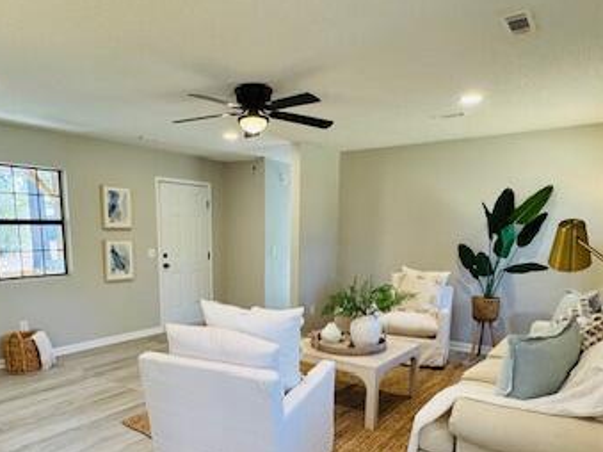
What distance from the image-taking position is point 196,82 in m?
3.34

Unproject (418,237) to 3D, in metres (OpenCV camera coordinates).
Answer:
(1.35, 0.19, 5.71)

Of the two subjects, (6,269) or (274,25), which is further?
(6,269)

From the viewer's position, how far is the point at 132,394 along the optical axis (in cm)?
372

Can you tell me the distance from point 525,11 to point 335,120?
7.22ft

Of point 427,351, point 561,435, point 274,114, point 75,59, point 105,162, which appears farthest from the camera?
point 105,162

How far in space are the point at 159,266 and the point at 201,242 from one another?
87cm

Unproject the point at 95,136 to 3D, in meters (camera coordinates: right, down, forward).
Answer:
(-2.27, -0.94, 5.18)

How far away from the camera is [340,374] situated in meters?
4.23

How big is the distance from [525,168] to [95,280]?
15.7ft

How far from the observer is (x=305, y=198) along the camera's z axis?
18.3 feet

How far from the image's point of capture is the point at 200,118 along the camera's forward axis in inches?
154

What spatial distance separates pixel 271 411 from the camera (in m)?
1.96

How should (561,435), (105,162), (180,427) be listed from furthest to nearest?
(105,162) > (180,427) > (561,435)

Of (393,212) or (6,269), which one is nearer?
(6,269)

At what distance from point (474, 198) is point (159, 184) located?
12.3ft

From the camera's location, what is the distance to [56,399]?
352 centimetres

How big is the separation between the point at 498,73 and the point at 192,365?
8.57 feet

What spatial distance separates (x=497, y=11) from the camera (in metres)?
2.38

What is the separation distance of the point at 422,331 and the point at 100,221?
12.2ft

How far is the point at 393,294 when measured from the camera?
3544 mm

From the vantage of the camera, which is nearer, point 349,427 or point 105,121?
point 349,427

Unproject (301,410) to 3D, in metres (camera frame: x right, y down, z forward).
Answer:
(0.00, 0.93, 2.22)
